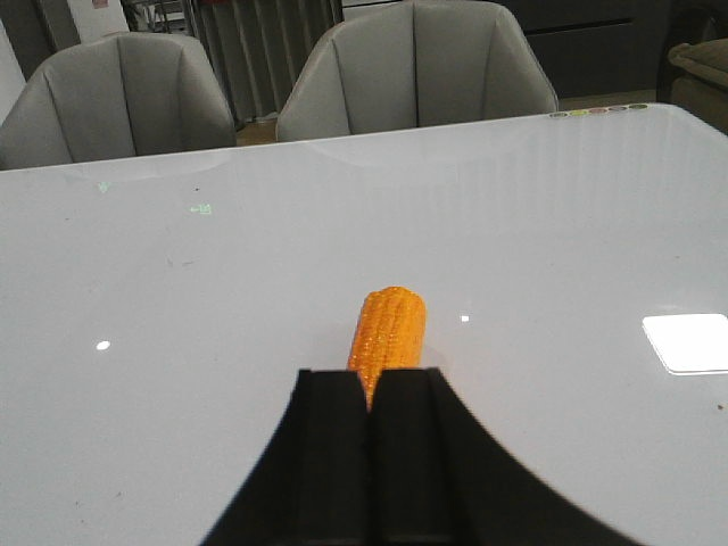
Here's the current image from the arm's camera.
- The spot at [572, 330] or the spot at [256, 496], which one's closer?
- the spot at [256, 496]
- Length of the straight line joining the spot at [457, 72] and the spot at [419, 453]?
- 0.974 metres
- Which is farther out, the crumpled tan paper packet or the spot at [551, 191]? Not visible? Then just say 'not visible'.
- not visible
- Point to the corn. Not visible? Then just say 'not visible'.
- [389, 328]
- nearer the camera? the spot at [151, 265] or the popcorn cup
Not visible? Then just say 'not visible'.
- not visible
